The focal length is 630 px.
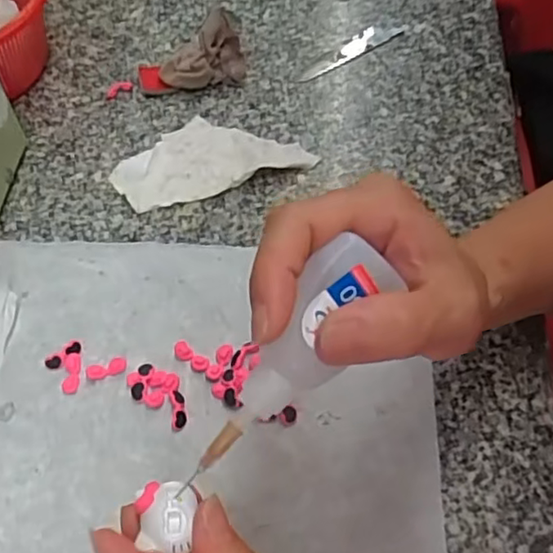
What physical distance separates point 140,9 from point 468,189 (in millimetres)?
330

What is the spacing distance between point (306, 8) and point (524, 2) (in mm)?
727

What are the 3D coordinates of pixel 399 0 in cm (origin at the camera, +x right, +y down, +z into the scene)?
(10.6, -24.1, 57.0)

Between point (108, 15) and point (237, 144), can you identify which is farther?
point (108, 15)

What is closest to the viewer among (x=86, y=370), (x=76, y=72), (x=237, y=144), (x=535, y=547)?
(x=535, y=547)

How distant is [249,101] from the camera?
1.643ft

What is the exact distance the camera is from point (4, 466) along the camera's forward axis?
346mm

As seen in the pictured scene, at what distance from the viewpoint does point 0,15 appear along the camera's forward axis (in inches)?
18.12

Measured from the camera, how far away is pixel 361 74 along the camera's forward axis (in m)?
0.52

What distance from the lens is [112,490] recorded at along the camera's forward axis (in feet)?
1.11

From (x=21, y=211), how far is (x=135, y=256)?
3.85 inches

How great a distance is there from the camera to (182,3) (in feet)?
1.86

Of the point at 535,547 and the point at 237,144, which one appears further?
the point at 237,144

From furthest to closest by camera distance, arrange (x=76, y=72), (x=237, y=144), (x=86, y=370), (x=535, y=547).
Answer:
(x=76, y=72) → (x=237, y=144) → (x=86, y=370) → (x=535, y=547)

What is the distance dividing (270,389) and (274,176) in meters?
0.28

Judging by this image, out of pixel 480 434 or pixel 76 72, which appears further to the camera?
pixel 76 72

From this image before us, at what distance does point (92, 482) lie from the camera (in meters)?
0.34

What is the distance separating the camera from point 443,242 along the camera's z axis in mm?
225

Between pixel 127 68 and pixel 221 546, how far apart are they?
0.42 m

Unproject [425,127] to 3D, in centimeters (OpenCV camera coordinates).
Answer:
(11.1, -11.1, 48.6)

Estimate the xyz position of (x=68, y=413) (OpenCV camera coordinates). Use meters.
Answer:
(-0.123, 0.081, 0.364)

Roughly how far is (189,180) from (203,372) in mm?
150

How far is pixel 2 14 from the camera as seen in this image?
0.46 m
